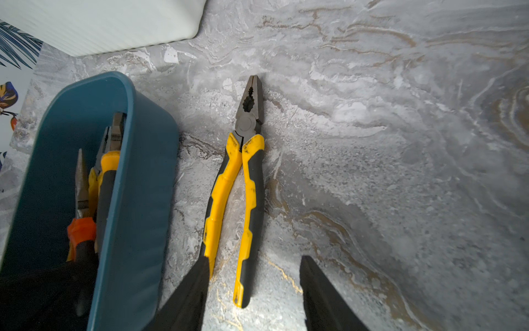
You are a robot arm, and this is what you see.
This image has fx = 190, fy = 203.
For this image, determine the depth of the dark teal storage box at (78,116). (in centimeters) -> Close to 22.6 centimetres.
For this image, determine the depth of the pliers at (245,145). (in centimeters) -> Close to 15.5 centimetres.
From what the wrist cam shows, up or down to be dead-on the dark teal storage box at (78,116)? -> Up, as the camera sees it.
Operator question: is the dark teal storage box at (78,116) on the right of the gripper? Yes or no? -> no
L/R offset to the pliers at (245,145) from the tips in centimeters? -> 1.0 centimetres to the left, approximately.
Does the hand have to go higher or lower in its camera image to point at the pliers at (245,145)? -> It has to go up to point at the pliers at (245,145).
